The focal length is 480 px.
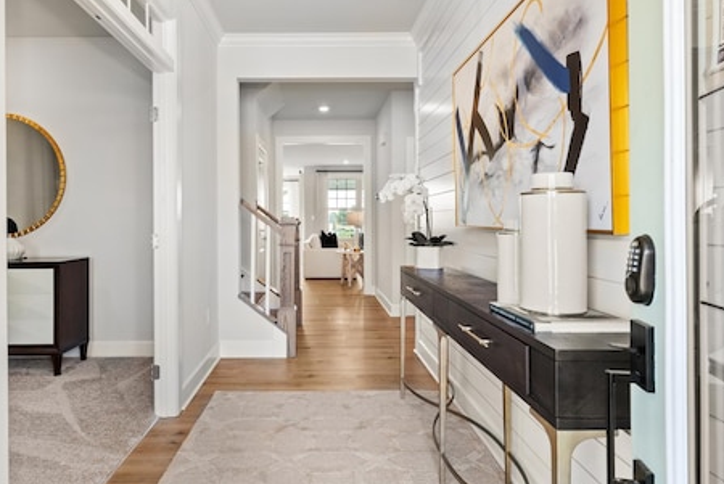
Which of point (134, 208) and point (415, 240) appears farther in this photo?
point (134, 208)

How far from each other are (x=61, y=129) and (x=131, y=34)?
7.45ft

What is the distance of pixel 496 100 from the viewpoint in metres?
2.20

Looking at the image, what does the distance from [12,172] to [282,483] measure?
3.61 m

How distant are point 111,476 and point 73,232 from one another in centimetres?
264

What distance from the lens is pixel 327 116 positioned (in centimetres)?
769

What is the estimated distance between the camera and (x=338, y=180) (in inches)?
542

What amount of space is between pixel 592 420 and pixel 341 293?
705 cm

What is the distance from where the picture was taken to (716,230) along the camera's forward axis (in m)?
0.62

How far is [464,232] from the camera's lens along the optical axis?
9.25ft

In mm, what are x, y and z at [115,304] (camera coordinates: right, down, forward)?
(-2119, 539, 3944)

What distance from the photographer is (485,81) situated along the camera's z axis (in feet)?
7.74

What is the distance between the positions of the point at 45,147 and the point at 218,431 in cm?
301

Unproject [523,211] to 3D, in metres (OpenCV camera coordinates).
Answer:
(0.43, -0.08, 1.35)

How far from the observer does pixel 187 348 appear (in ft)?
9.73

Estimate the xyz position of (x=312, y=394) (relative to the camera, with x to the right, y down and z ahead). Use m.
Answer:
(-0.33, 1.00, 3.08)

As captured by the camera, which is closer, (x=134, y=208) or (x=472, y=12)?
(x=472, y=12)

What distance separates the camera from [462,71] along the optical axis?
276 centimetres

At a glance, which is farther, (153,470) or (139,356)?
(139,356)

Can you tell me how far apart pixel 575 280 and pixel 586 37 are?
0.74 meters

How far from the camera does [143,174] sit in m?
3.98

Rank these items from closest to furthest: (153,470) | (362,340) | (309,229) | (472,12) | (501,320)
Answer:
(501,320), (153,470), (472,12), (362,340), (309,229)

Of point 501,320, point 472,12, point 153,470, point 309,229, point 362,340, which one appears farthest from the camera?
point 309,229
